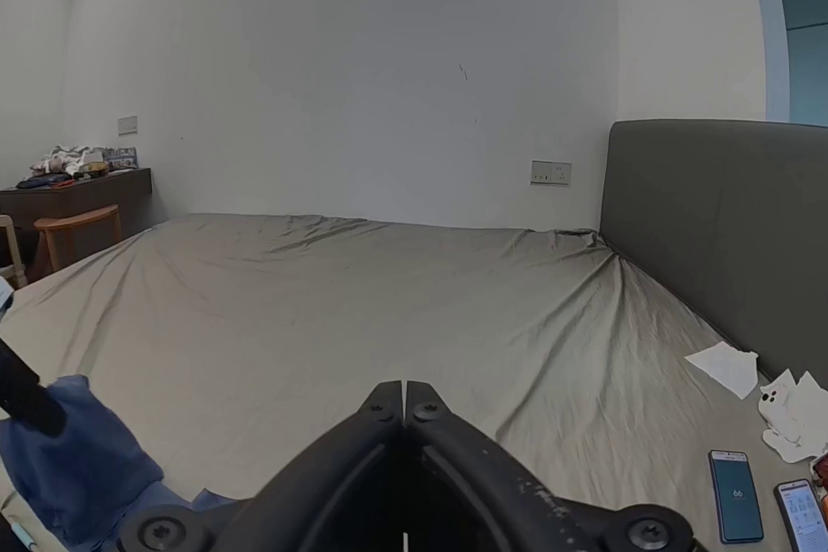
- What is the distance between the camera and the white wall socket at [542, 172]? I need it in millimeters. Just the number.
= 1406
